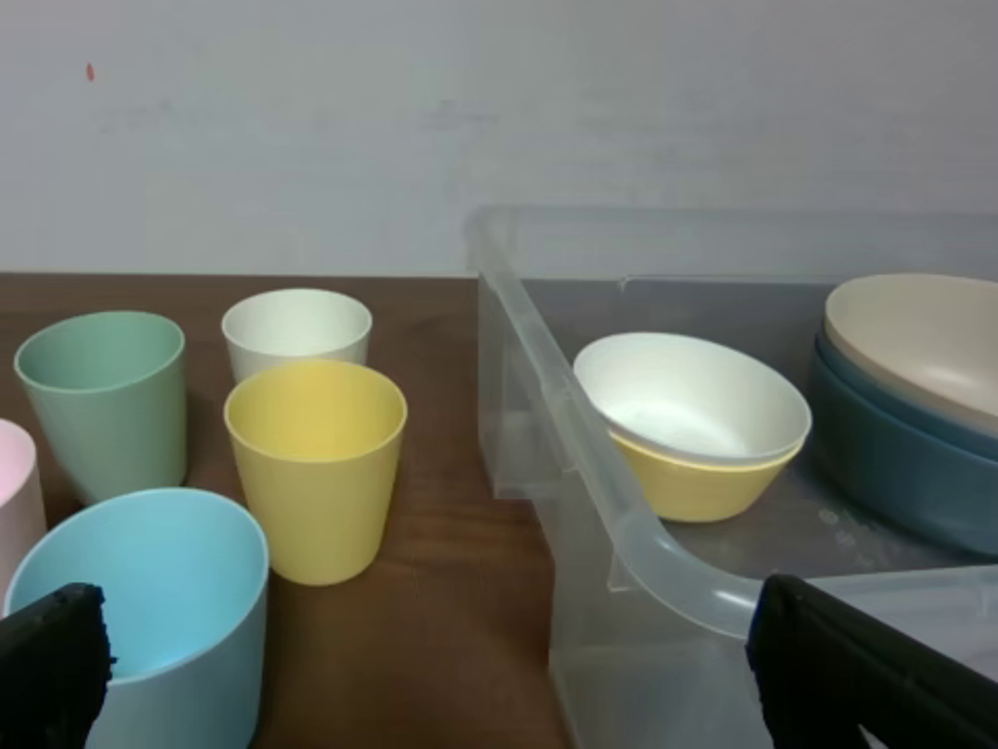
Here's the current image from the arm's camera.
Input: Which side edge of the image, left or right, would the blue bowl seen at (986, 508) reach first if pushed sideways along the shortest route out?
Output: Right
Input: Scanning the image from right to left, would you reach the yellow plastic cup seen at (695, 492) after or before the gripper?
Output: Before
